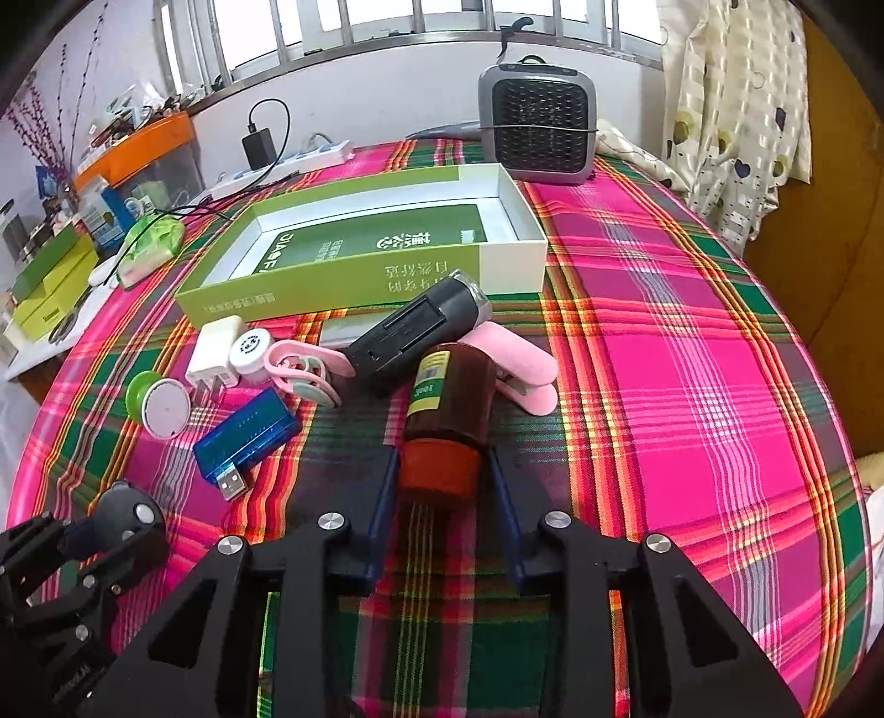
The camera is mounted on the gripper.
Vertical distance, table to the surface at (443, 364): 3.0 cm
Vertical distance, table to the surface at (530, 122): 6.9 cm
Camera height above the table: 12.3 cm
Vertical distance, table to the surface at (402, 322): 2.6 cm
